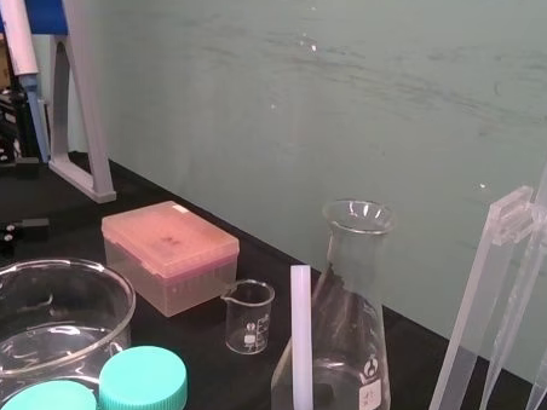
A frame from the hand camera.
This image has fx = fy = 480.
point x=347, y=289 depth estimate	286 millimetres
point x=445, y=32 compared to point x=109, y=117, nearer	Point x=445, y=32
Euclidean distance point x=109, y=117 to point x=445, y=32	1006 millimetres
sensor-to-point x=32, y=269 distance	262 millimetres
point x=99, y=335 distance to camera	261 millimetres
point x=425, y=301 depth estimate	734 millimetres
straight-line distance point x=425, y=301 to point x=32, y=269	611 millimetres
